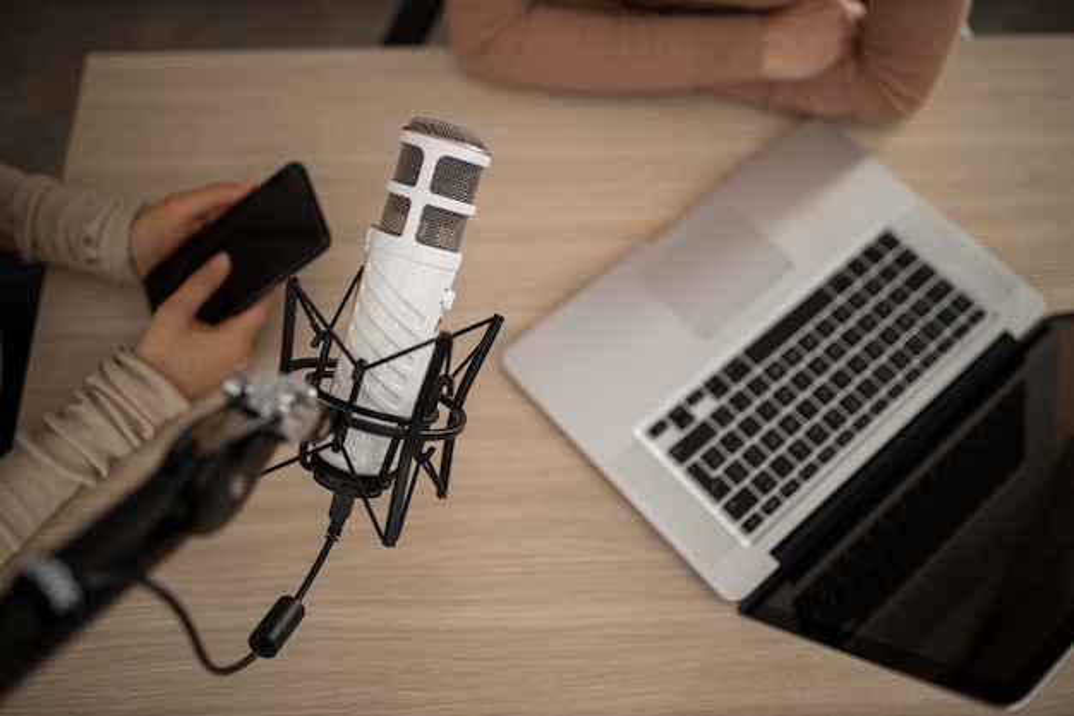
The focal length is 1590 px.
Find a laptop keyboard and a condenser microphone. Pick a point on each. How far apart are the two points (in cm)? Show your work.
Laptop keyboard: pixel (814, 383), depth ~ 114.1 cm
Condenser microphone: pixel (405, 282), depth ~ 82.0 cm
Difference across the image ~ 27.3 cm
Depth difference = 114.1 - 82.0 = 32.1 cm
Total distance = sqrt(difference across the image**2 + depth difference**2) = sqrt(27.3**2 + 32.1**2) = 42.1 cm
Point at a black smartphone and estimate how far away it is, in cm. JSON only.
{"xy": [251, 244], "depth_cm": 111.8}
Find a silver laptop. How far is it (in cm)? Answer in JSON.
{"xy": [767, 349], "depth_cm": 115.0}
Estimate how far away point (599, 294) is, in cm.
116.0
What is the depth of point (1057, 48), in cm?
128.4
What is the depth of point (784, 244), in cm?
119.0
